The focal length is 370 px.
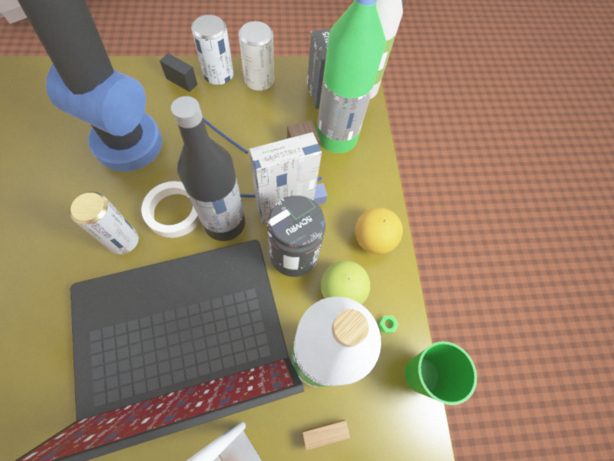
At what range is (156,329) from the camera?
1.916 feet

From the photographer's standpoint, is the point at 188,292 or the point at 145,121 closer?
the point at 188,292

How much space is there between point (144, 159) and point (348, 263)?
43.0 centimetres

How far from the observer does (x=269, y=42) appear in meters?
0.709

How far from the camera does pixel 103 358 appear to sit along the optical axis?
0.564 m

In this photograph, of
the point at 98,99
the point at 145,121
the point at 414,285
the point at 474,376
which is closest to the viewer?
the point at 474,376

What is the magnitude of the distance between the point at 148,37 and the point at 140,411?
1.746m

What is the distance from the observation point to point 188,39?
171.4 centimetres

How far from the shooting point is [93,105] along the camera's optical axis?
56.3 cm

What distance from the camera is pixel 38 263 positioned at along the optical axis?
628 mm

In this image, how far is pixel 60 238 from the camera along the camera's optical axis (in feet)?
2.124

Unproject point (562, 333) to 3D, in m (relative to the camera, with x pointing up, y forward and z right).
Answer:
(-0.355, 1.269, 0.879)

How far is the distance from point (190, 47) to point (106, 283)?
1.443 metres

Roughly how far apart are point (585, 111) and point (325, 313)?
193.1cm

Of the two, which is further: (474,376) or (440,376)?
(440,376)

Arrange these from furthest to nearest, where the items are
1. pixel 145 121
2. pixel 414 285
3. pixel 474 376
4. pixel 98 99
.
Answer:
1. pixel 145 121
2. pixel 414 285
3. pixel 98 99
4. pixel 474 376

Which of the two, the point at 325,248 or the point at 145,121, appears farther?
the point at 145,121

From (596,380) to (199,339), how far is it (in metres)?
1.328

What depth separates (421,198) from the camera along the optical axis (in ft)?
4.756

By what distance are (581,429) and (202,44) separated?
1509 millimetres

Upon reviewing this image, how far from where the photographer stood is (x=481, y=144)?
157.5 cm

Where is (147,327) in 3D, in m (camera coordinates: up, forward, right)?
(-0.154, 0.585, -0.253)

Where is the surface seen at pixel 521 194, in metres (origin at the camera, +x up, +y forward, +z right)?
(0.147, 1.486, 0.865)
